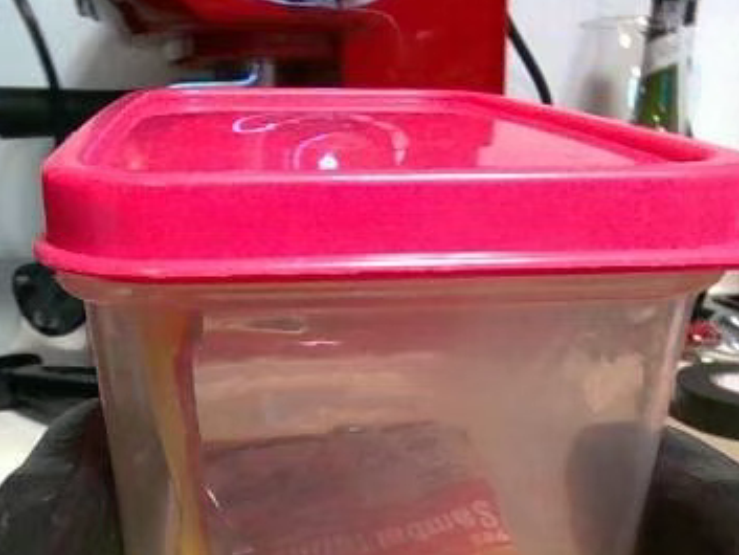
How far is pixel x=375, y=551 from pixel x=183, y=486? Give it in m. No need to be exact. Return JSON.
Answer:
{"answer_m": 0.02}
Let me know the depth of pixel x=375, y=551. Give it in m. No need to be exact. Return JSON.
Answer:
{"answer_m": 0.09}
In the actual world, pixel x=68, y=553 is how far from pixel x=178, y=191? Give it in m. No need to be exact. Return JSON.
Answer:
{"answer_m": 0.03}
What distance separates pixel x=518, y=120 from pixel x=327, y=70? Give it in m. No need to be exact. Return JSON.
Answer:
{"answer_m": 0.32}
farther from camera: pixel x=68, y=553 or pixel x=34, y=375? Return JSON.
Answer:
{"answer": "pixel x=34, y=375"}
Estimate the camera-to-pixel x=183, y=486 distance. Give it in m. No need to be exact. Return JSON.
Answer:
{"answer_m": 0.08}
